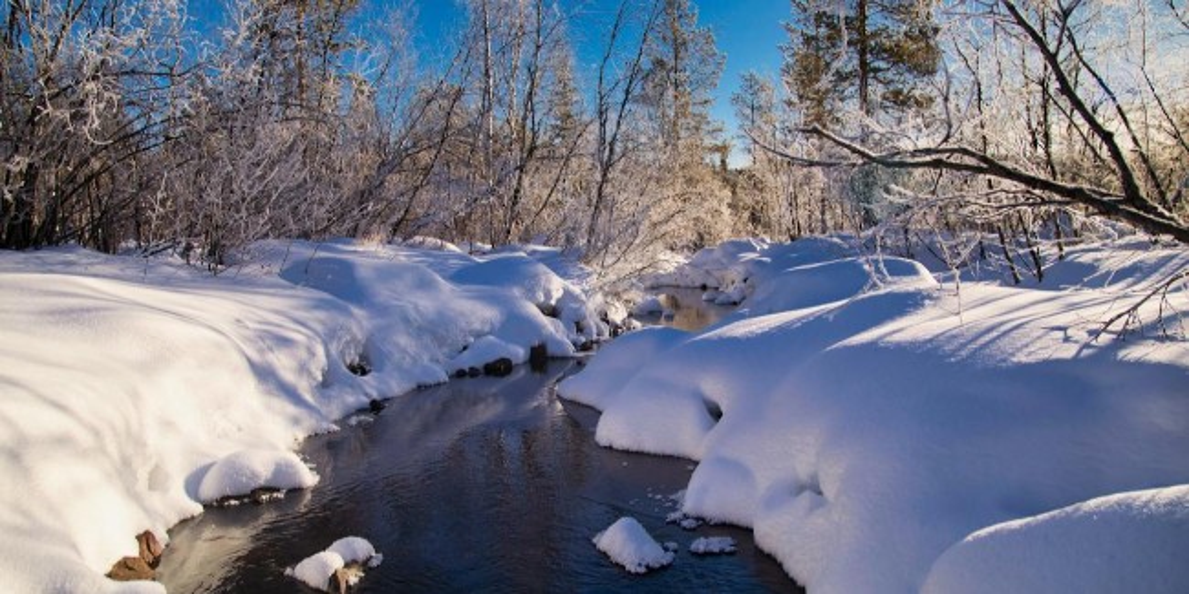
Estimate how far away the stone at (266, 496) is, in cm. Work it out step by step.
Endpoints: (247, 498), (285, 490)
Real span ≈ 32.0 cm
Span in pixels = √((285 − 247)² + (498 − 490)²) = 39 px
Focal length ≈ 780 px
Distance = focal length × real span / span in pixels = 780 × 32.0 / 39 = 640.0 cm
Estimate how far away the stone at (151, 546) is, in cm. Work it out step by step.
Endpoints: (139, 533), (158, 565)
Real span ≈ 24.8 cm
Span in pixels = √((158 − 139)² + (565 − 533)²) = 37 px
Distance = focal length × real span / span in pixels = 780 × 24.8 / 37 = 522.8 cm
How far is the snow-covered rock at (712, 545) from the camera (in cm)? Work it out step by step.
Endpoints: (689, 546), (736, 545)
Real span ≈ 32.8 cm
Span in pixels = √((736 − 689)² + (546 − 545)²) = 47 px
Distance = focal length × real span / span in pixels = 780 × 32.8 / 47 = 544.3 cm
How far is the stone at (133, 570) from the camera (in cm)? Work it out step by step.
Endpoints: (106, 574), (155, 572)
Real span ≈ 30.7 cm
Span in pixels = √((155 − 106)² + (574 − 572)²) = 49 px
Distance = focal length × real span / span in pixels = 780 × 30.7 / 49 = 488.7 cm
